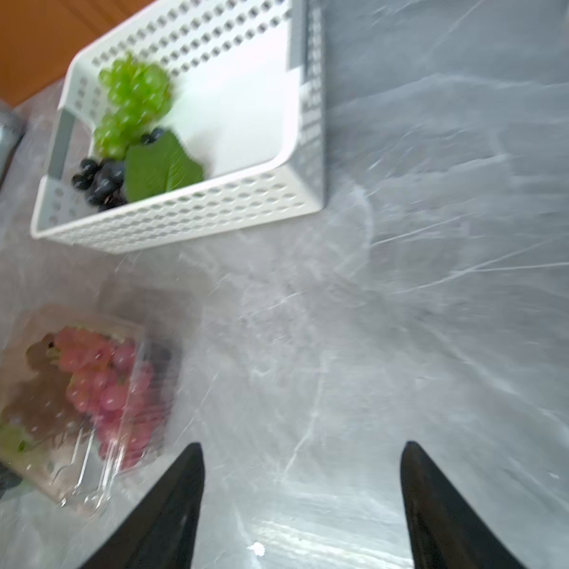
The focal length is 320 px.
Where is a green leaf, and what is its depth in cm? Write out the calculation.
Pixel: (161, 169)
Opposite edges: (126, 174), (187, 155)
Apparent size = √((187 − 126)² + (174 − 155)²) = 64 px
Real size ≈ 5.7 cm
Distance from the camera = focal length × real size ÷ apparent size = 320 × 5.7 ÷ 64 = 28.5 cm
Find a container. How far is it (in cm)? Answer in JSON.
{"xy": [72, 419], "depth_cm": 27.3}
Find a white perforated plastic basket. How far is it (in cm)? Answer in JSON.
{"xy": [240, 52], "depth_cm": 35.1}
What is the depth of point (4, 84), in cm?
63.5
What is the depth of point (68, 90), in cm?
35.7
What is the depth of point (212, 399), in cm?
28.2
